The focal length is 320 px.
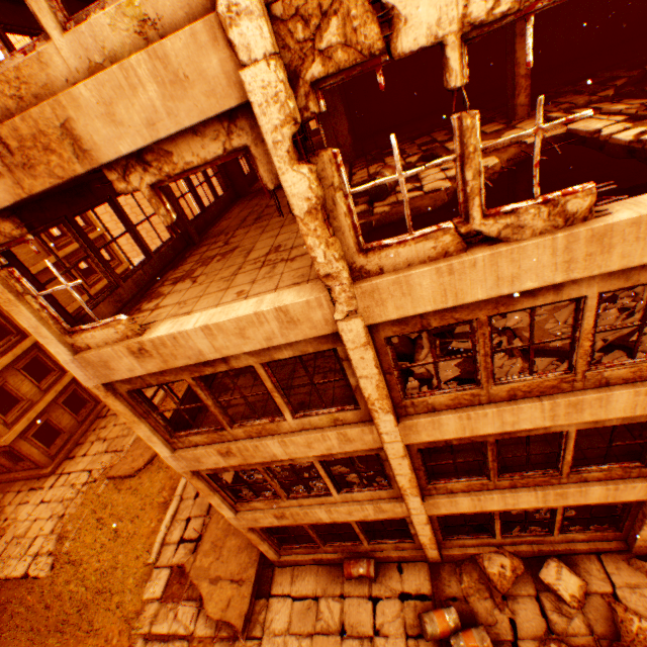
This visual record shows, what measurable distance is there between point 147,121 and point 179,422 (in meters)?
6.33

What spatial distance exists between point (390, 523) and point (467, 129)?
1088cm

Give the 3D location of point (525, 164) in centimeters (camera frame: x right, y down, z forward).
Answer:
(602, -475, 965)

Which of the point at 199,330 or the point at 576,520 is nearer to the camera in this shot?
the point at 199,330

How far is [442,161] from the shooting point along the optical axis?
141 inches

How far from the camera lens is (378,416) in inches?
228

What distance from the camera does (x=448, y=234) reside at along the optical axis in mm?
3984

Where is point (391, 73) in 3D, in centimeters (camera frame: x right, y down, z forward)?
(310, -1137, 1470)

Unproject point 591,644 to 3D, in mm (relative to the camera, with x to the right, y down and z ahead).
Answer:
(6028, 7209, 7266)

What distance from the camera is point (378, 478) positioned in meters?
8.44

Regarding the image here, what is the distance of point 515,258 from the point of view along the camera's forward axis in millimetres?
3961

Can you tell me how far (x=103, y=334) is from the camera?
5.41 m

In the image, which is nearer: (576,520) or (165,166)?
(165,166)

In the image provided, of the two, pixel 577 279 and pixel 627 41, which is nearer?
pixel 577 279

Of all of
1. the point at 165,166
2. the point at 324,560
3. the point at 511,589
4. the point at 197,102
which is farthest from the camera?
the point at 324,560

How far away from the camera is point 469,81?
1466 cm

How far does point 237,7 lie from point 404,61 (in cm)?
1535

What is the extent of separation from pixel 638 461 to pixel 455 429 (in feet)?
13.0

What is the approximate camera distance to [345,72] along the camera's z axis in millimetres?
3180

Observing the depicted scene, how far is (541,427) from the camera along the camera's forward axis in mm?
5938

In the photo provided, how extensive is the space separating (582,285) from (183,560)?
1461 cm

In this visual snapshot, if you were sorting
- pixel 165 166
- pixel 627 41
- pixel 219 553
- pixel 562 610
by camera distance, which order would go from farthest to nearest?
pixel 627 41, pixel 219 553, pixel 562 610, pixel 165 166

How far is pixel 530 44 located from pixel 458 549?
11088mm
